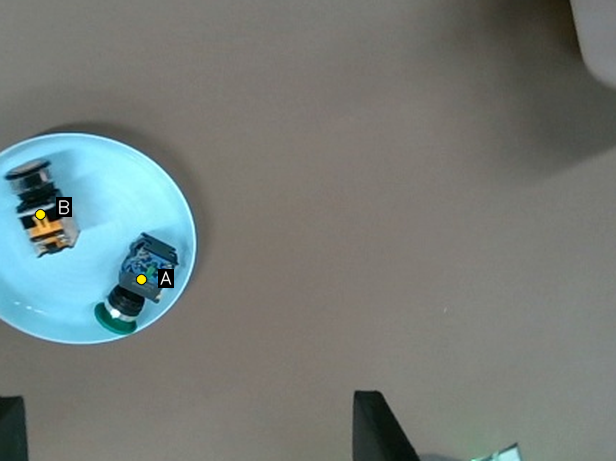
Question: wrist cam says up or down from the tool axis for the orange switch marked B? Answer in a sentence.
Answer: In this camera frame, the fingers aim at the orange switch marked B once they move up.

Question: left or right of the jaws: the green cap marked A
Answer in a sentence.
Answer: Relative to my fingers, the green cap marked A is on my left.

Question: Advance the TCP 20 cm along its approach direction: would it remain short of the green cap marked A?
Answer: yep

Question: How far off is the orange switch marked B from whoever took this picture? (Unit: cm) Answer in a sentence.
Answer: From where the picture was taken, the orange switch marked B is about 40.1 cm away.

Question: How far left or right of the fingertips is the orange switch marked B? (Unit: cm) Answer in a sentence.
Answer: Measured sideways from the fingers, the position of the orange switch marked B is 12.6 cm left.

